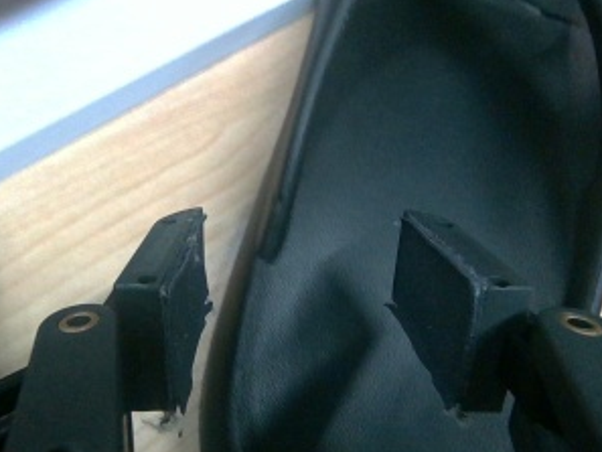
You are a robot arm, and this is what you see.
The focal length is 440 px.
What's the camera depth reading for the point at (252, 349), in centimeters? -> Roughly 11.2cm.
What's the camera's distance to the point at (27, 23), in centimeters? -> Roughly 17.4cm.
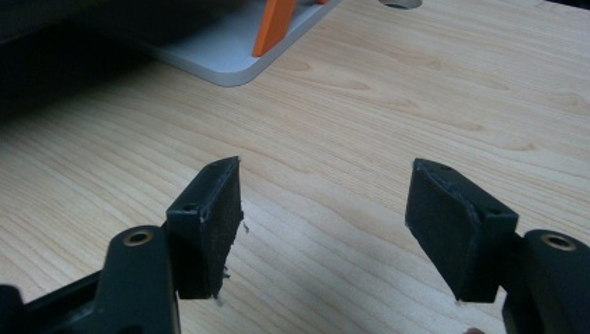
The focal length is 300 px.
What's the camera depth reading for the point at (533, 162), in centimeters? -> Roughly 19.5cm.
What's the camera's distance to the point at (110, 61), in centimeters? -> Roughly 24.0cm.
